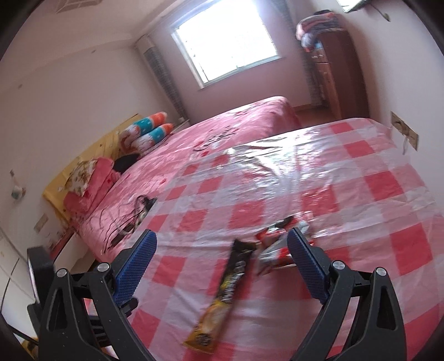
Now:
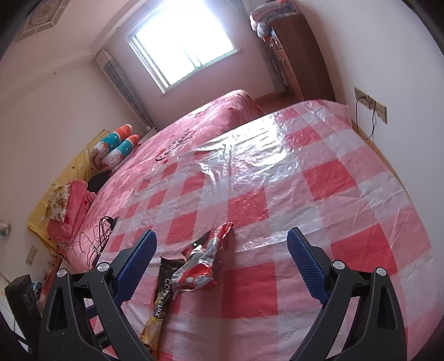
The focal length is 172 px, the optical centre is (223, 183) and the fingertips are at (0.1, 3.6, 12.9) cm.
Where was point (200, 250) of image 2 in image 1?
[285, 232]
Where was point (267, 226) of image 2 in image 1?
[339, 217]
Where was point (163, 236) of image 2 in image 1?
[224, 220]
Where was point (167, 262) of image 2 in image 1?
[241, 244]
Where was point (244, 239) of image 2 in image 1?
[319, 227]
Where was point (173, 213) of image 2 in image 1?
[233, 199]
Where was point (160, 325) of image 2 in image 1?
[228, 311]
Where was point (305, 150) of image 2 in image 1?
[363, 159]
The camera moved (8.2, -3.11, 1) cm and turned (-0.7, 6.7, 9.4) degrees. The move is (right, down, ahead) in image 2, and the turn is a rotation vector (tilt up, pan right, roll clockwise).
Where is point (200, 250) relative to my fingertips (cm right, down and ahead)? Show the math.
In image 1: (285, 232)
Lens distortion: too large to triangulate
Depth by eye ≈ 16.6 cm
Right of the camera ≈ -2.3 cm
Down from the camera ≈ 6.8 cm
From the fingertips = (right, down, depth) − fingertips = (-2.3, 6.8, 16.6) − (0.1, 3.6, 12.9) = (-2.4, 3.2, 3.7) cm
Would closing now pinch that exact spot? no
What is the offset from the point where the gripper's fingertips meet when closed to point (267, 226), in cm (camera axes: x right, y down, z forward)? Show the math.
In image 1: (339, 217)
Lens distortion: too large to triangulate
Depth by eye ≈ 18.8 cm
Right of the camera ≈ 5.0 cm
Down from the camera ≈ 4.8 cm
From the fingertips = (right, down, depth) − fingertips = (5.0, 4.8, 18.8) − (0.1, 3.6, 12.9) = (4.9, 1.2, 5.9) cm
Would closing now pinch that exact spot? no
